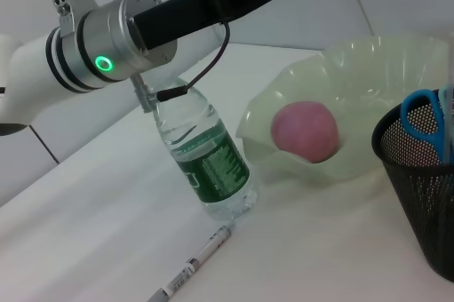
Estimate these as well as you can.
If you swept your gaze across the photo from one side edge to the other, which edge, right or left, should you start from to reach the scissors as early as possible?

right

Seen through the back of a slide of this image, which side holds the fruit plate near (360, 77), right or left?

left

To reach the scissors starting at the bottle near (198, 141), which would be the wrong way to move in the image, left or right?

left

